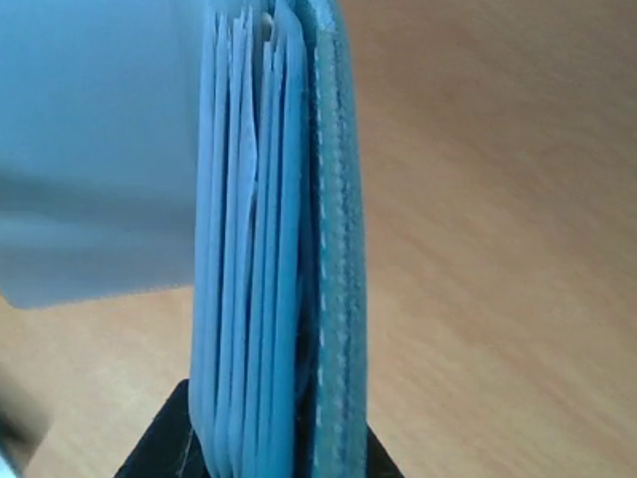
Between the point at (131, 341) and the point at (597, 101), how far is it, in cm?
29.2 cm.

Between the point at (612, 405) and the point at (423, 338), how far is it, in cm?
9.5 cm.

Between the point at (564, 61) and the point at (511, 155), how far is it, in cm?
6.1 cm.

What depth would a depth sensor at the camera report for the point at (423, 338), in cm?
34.5 cm.

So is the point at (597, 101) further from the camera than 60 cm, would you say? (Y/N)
N.

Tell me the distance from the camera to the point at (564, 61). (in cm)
35.4 cm.

